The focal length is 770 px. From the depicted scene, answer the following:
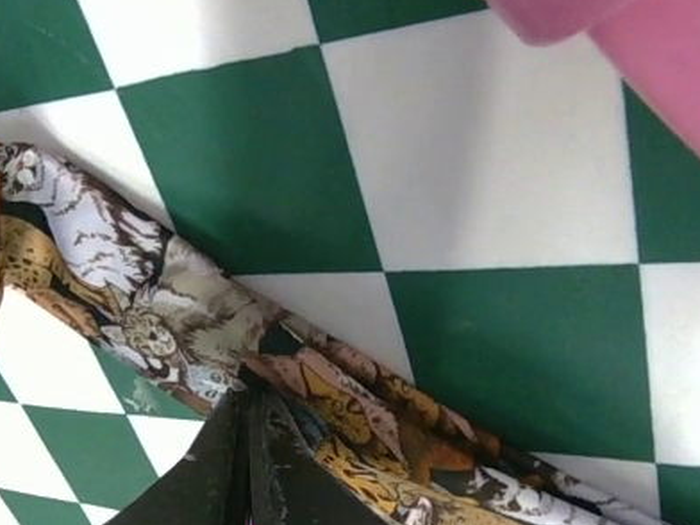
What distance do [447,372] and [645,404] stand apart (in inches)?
1.18

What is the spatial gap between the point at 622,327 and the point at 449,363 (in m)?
0.028

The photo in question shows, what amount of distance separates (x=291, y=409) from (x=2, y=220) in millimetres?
64

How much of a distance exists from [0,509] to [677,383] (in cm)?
20.3

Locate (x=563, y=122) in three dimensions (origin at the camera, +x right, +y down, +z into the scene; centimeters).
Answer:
(2.6, -1.7, 10.1)

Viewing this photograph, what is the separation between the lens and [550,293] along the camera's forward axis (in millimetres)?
115

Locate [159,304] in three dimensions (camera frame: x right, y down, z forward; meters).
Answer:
(-0.034, 0.007, 0.135)

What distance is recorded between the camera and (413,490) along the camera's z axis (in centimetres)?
12.9

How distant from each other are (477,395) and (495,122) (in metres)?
0.048

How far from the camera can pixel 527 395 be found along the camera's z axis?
127 mm

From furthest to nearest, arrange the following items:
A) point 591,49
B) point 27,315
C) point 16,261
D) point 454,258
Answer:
point 27,315 > point 16,261 > point 454,258 > point 591,49

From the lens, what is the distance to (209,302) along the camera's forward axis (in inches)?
5.22

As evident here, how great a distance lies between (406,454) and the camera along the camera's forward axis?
0.415 feet

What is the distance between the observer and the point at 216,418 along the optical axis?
12.4cm

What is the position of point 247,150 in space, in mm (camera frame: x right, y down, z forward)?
(-16, -17, 121)

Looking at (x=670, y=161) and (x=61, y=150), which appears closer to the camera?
(x=670, y=161)

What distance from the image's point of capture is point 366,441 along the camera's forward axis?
0.424 feet

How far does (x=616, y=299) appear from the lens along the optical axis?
11.2cm

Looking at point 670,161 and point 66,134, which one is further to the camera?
point 66,134

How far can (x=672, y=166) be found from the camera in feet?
0.327

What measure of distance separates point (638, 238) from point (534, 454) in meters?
0.044

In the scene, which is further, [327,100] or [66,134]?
[66,134]

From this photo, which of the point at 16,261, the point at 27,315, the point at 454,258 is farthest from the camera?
the point at 27,315
